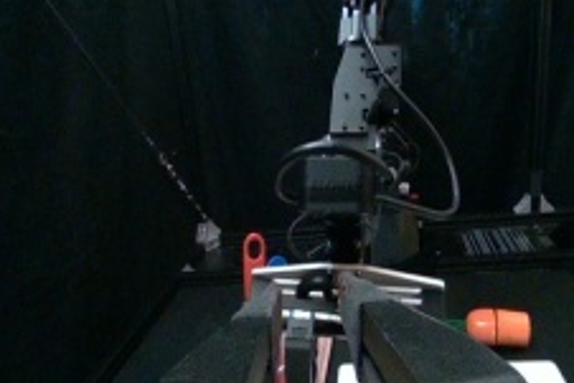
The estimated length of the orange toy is 3.1 in.
